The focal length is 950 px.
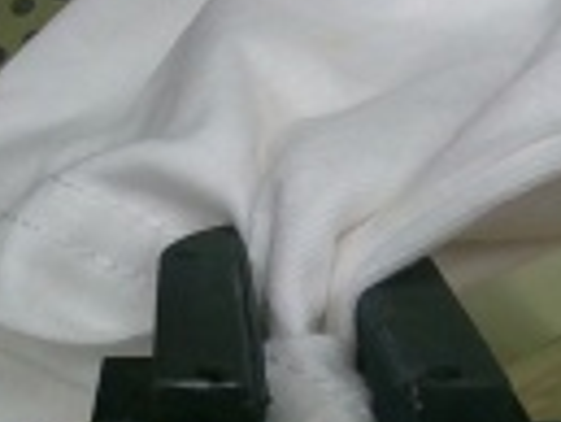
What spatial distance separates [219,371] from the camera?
76mm

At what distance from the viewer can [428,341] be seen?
83 millimetres

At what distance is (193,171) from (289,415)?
3.5 centimetres

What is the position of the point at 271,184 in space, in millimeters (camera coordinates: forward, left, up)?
(108, 1, 3)

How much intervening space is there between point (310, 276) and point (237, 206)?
0.016 m

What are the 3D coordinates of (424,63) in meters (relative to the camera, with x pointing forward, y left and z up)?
(0.122, -0.018, 0.019)

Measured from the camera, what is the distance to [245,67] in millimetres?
121

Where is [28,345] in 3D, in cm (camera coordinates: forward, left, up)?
(10.7, 2.9, -1.6)

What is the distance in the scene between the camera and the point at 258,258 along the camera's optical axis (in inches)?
4.04

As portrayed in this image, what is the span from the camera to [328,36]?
0.410 feet

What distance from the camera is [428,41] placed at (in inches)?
4.85

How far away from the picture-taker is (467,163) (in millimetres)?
99

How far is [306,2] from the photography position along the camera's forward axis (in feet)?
0.419

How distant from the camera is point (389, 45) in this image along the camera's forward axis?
0.406ft
